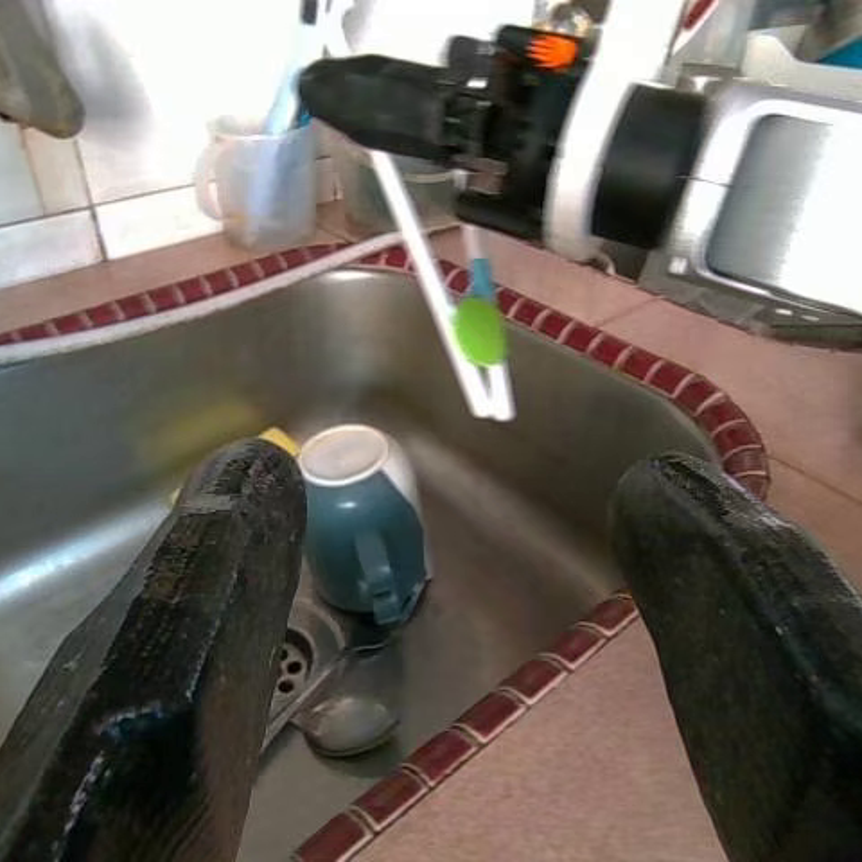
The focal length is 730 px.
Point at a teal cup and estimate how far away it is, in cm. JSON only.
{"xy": [363, 521], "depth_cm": 40.8}
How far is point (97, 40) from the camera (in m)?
0.429
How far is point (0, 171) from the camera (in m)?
0.427
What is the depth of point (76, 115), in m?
0.375
